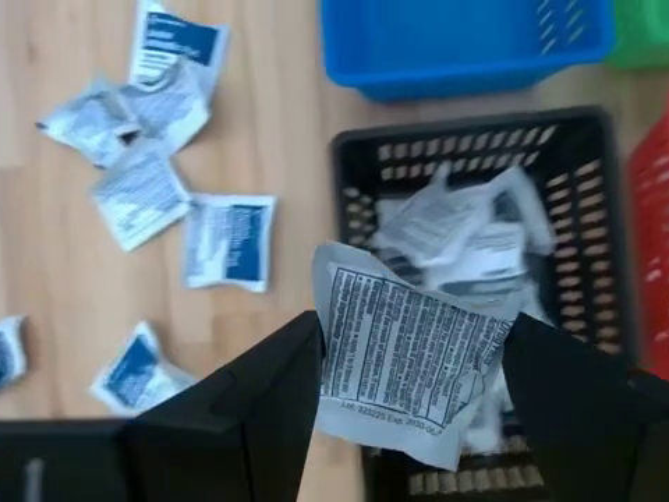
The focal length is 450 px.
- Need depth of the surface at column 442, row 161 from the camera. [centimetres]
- 20.3 cm
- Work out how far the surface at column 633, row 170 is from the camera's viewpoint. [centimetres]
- 20.8 cm
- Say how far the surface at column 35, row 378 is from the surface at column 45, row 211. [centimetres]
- 9.1 cm
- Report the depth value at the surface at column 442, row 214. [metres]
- 0.192 m
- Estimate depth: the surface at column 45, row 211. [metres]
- 0.259 m
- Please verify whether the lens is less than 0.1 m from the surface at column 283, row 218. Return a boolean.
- False
